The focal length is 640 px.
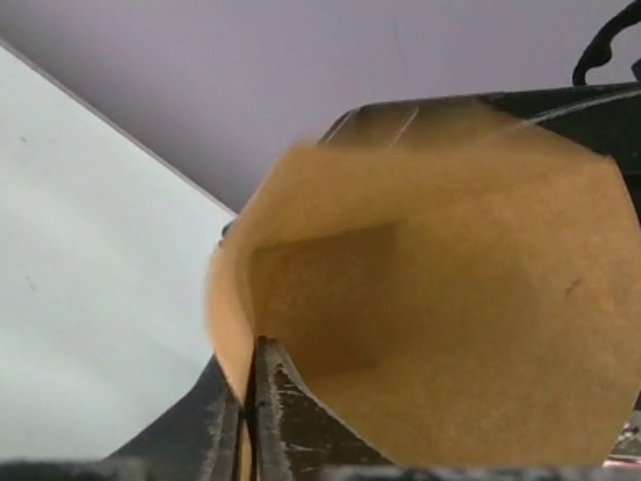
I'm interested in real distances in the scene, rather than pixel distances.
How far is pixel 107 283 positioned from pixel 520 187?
0.569 m

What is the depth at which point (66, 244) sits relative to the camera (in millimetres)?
653

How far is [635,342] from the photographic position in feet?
0.517

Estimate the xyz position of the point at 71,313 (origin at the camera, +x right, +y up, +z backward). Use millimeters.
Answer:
(-249, -72, -614)

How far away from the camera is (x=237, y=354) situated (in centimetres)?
12.7

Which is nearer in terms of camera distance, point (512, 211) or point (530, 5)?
point (512, 211)

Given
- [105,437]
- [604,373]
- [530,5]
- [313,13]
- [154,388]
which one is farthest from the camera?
[313,13]

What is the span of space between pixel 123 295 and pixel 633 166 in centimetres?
57.6

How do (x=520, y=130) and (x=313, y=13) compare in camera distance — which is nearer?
(x=520, y=130)

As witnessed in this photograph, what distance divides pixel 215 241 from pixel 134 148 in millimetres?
156

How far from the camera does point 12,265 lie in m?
0.600

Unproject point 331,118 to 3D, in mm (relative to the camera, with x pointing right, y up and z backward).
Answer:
(11, 149, -800)

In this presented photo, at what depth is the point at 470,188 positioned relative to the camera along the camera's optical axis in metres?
0.163

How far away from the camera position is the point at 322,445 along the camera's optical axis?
3.32 inches

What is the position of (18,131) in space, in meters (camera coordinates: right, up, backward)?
(-0.339, 0.123, -0.694)

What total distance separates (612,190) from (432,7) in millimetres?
579

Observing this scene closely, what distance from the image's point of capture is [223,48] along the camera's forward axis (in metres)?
0.767

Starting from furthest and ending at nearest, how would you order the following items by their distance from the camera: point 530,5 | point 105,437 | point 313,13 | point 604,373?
point 313,13 > point 530,5 > point 105,437 > point 604,373

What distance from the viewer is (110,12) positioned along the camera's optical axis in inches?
30.09

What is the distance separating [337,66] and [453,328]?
2.094 feet

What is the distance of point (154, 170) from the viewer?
79.4cm

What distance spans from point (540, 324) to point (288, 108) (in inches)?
26.55

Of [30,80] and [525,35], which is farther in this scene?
[30,80]
